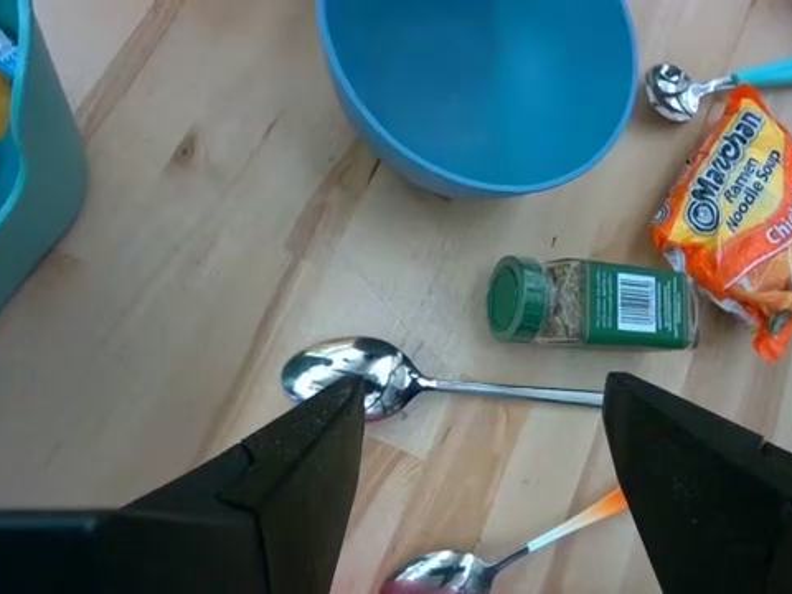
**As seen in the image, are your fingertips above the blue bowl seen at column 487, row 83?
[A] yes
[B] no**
B

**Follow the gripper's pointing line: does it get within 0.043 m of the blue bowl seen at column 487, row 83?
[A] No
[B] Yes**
A

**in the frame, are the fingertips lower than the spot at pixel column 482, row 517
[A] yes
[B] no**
B

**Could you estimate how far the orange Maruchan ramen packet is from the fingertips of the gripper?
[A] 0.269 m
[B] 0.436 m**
A

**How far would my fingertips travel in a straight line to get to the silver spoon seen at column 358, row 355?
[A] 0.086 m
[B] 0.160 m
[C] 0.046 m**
B

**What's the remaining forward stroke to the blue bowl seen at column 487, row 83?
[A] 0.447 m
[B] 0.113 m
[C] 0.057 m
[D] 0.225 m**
D

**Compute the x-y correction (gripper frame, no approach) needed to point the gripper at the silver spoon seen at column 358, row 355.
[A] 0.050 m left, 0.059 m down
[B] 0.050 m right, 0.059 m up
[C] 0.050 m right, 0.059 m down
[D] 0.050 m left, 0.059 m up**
A

